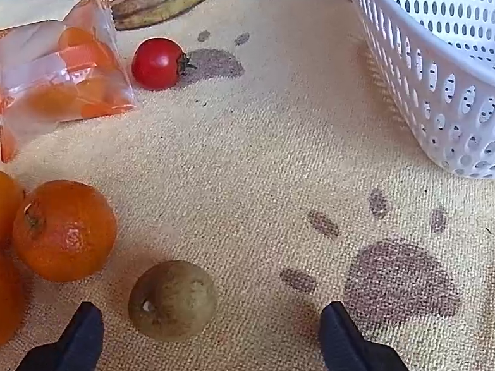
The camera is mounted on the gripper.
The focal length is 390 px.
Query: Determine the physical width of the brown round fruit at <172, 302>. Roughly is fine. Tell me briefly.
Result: Side to side, the width of the brown round fruit at <172, 302> is about 3 cm.
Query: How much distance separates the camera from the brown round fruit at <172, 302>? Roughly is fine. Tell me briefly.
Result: Looking through the camera, the brown round fruit at <172, 302> is about 11 cm away.
